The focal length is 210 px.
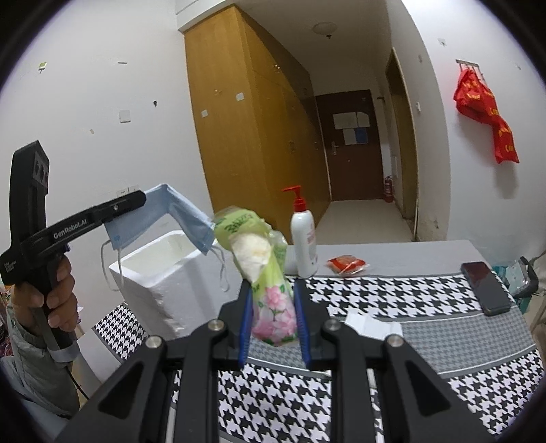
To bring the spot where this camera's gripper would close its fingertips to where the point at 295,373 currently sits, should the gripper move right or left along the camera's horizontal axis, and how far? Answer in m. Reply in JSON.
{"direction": "right", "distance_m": 0.029}

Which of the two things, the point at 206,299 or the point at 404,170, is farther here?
the point at 404,170

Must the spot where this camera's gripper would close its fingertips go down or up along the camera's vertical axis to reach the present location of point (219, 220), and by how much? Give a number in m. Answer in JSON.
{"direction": "up", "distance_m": 0.043}

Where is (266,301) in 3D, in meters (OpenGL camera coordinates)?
(-0.003, -0.035, -0.103)

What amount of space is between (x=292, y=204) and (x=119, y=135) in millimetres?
1608

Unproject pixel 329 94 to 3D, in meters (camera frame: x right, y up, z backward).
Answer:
(1.025, 2.517, -3.136)

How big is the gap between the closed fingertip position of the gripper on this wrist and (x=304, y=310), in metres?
0.043

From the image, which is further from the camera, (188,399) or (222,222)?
(222,222)

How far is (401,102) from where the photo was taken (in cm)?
185.8

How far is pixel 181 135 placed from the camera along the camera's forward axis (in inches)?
56.88

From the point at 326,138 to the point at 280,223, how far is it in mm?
2608

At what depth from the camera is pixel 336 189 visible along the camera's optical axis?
3817 millimetres

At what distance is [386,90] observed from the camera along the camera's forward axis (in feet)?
7.112

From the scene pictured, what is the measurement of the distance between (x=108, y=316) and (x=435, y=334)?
0.727m

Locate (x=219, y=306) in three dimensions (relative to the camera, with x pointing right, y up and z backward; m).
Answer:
(-0.086, -0.119, -0.312)

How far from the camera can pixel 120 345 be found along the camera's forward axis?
0.304 meters

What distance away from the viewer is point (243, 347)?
69 mm

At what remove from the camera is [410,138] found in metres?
2.003

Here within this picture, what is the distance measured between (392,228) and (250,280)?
8.678ft

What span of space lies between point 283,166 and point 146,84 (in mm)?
1386

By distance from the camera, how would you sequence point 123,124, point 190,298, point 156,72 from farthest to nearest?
point 156,72, point 123,124, point 190,298

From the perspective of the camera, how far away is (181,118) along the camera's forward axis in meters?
1.423

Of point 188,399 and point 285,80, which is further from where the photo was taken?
point 285,80

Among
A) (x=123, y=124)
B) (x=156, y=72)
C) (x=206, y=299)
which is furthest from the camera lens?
(x=156, y=72)

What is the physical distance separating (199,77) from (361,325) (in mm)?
2001

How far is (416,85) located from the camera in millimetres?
1053

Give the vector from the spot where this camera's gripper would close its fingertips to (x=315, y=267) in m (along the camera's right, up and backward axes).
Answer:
(0.093, -0.045, -0.334)
